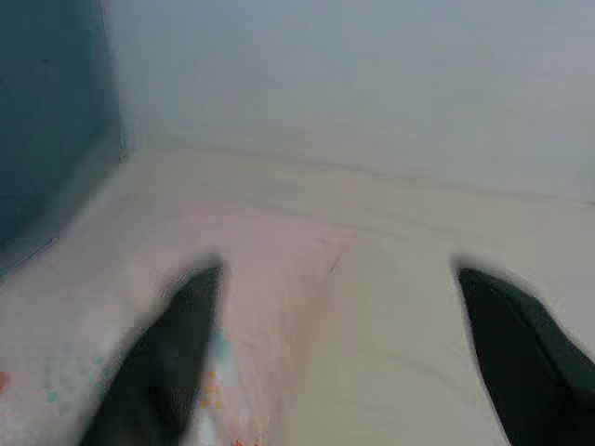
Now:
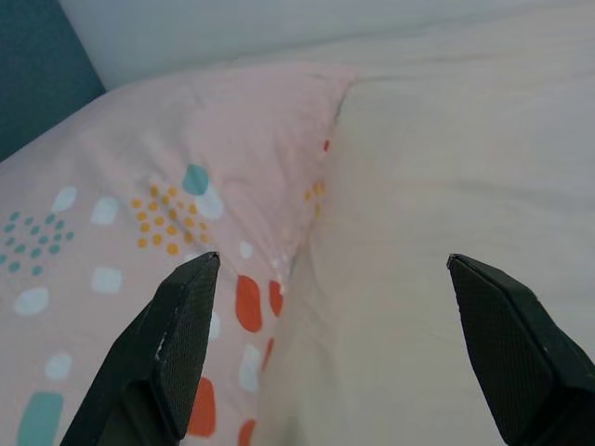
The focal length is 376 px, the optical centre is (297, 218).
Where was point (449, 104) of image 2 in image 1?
[416, 274]
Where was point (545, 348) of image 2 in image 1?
on the gripper
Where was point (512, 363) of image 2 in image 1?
on the gripper
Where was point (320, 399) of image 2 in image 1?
out of view
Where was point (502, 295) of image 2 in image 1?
on the gripper
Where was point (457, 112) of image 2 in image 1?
[421, 284]
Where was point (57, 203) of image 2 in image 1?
[104, 347]
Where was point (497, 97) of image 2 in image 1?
[453, 279]
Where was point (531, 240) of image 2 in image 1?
[453, 431]
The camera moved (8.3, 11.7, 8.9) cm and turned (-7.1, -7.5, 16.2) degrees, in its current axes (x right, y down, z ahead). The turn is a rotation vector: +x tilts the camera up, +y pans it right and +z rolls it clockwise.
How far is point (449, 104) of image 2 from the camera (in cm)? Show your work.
In image 1: (416, 274)
Lens distortion: small
With the camera's turn undone = (416, 274) rotated by (7.1, 7.5, -16.2) degrees = (476, 185)
Parallax in y = 185 - 104 = 81 px
Pixels from centre = 185 - 218 = -33 px
Depth = (focal length * move down - pixels from centre * move ahead) / parallax = (376 * 11.7 - (-33) * 8.9) / 81 = (4399.2 - (-293.7)) / 81 = 4692.9 / 81 = 57.9 cm
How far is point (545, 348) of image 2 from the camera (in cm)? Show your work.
In image 1: it moves with the camera, so can't triangulate
Depth ≈ 7.0 cm
